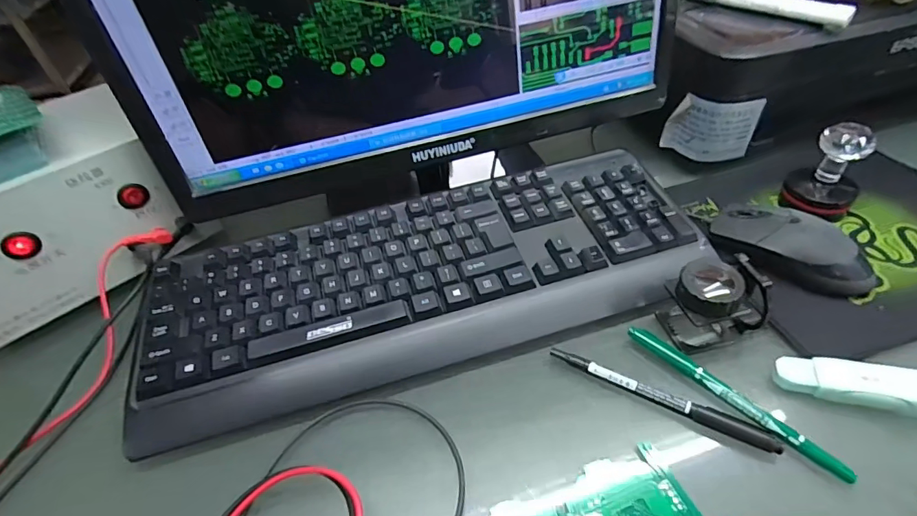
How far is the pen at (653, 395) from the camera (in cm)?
29.4
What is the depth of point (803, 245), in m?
0.342
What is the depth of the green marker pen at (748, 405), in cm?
29.0
